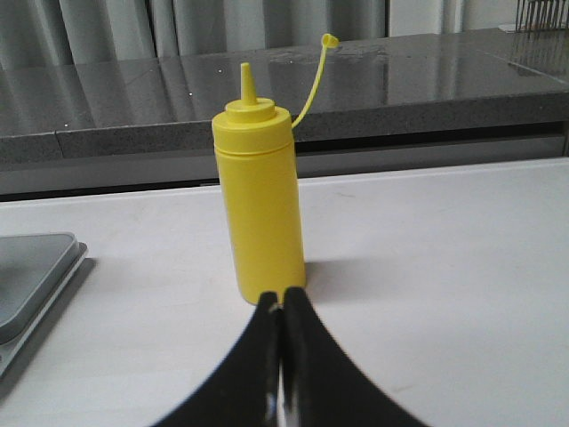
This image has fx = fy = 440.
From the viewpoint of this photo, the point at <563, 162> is 23.9 inches away.
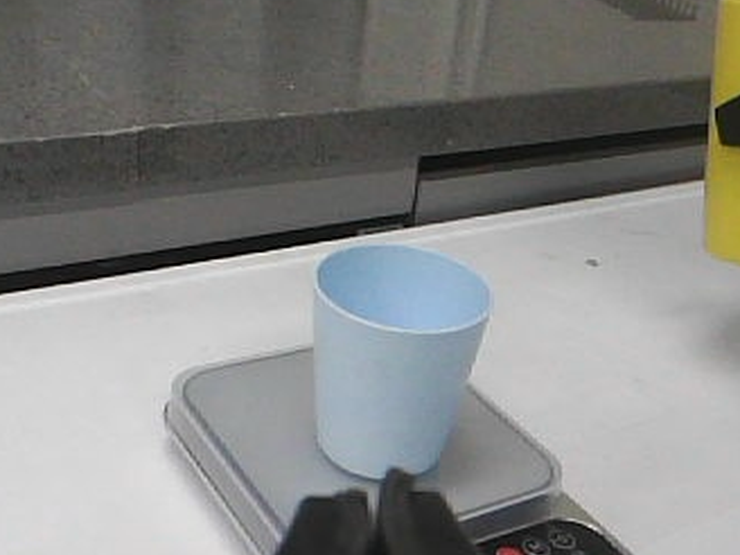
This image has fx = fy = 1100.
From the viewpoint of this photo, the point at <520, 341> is 26.3 inches away.
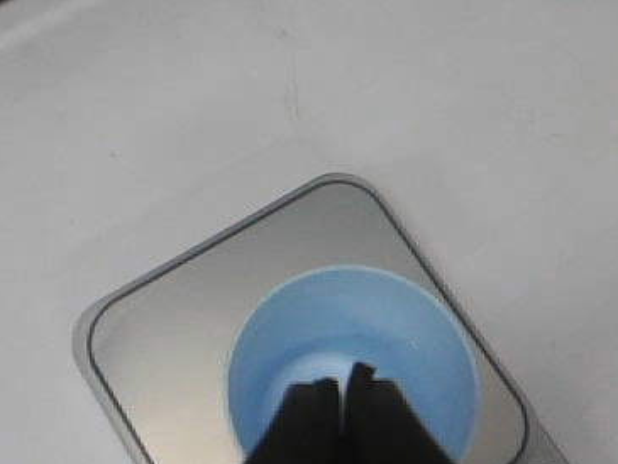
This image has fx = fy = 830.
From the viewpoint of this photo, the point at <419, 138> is 16.0 inches away.
